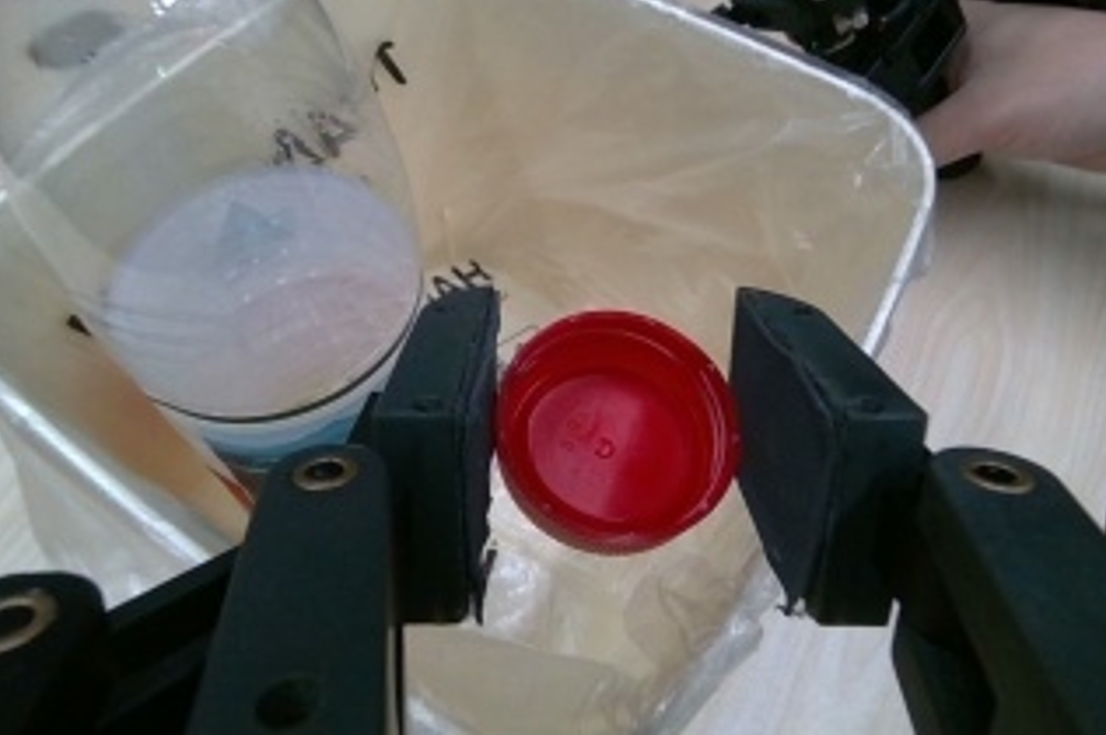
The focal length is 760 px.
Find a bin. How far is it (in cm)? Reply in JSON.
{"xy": [652, 166], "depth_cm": 22.2}
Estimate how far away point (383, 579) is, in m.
0.059
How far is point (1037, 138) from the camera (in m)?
0.281
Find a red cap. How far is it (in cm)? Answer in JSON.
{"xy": [617, 418], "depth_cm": 9.2}
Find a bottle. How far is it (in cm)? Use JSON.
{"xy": [211, 197], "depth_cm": 10.9}
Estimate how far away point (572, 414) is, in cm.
9.2
